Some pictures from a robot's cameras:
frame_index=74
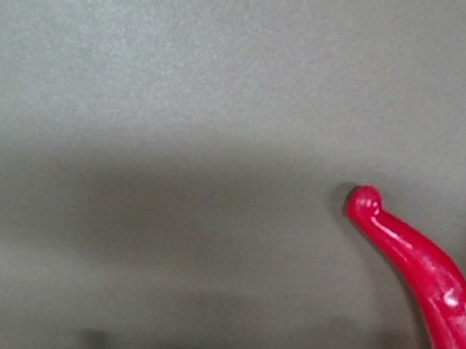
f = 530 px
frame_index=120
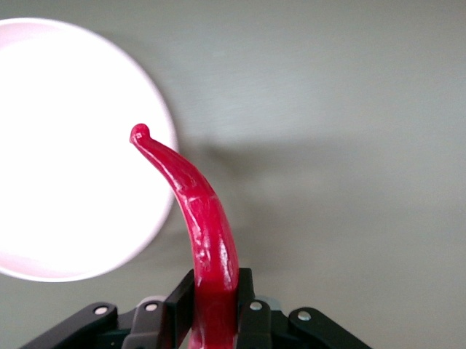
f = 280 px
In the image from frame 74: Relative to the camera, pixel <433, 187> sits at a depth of 0.18 m.
